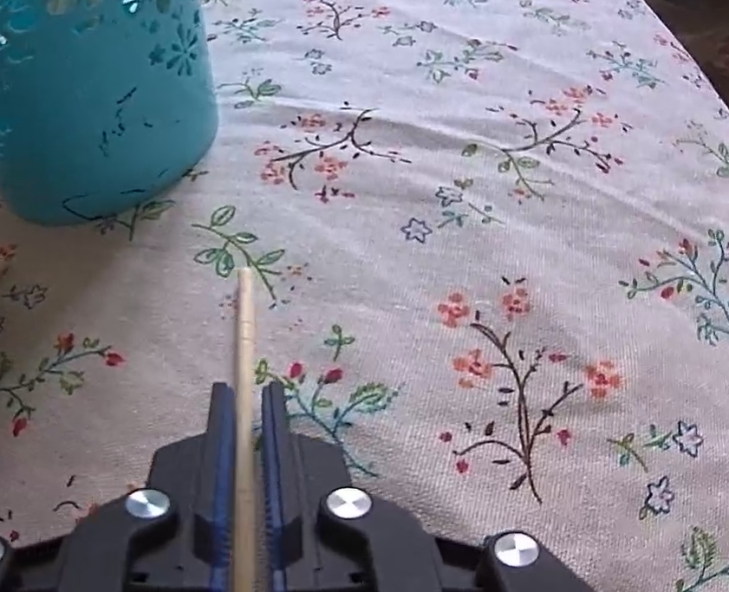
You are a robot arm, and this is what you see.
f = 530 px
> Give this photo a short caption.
Gripper above a flowery tablecloth
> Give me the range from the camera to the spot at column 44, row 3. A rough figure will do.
106 millimeters
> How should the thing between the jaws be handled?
Grip it gently and avoid bending it, since it is thin and could snap.
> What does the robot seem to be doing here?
Holding or moving a thin stick
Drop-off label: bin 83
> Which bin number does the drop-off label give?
The label gives bin 83.
